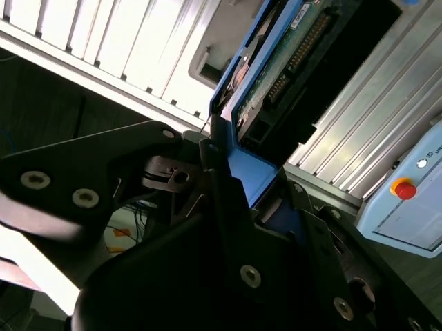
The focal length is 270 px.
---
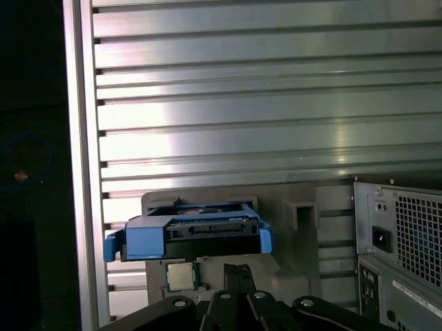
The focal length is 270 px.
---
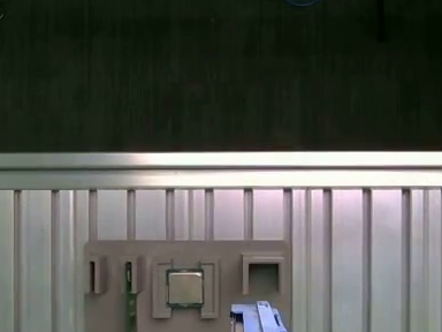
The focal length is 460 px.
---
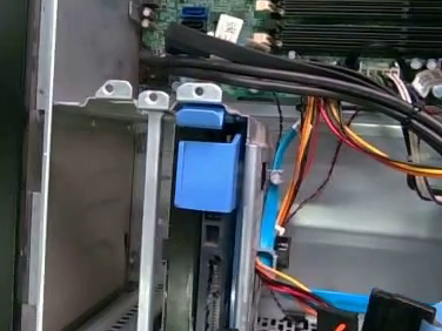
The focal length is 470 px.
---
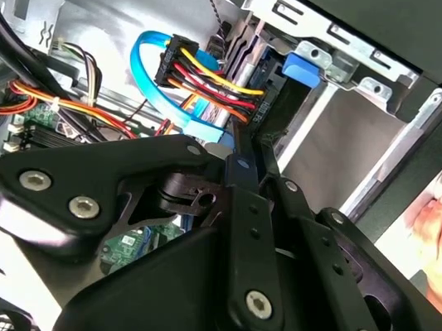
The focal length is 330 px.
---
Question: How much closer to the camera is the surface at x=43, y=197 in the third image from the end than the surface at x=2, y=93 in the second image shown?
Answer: 67.5 cm

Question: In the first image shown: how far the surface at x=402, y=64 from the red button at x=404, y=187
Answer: 19.2 cm

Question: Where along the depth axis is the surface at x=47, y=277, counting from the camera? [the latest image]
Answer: 6.4 cm

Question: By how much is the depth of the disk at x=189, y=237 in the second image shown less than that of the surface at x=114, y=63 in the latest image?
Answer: 10.4 cm

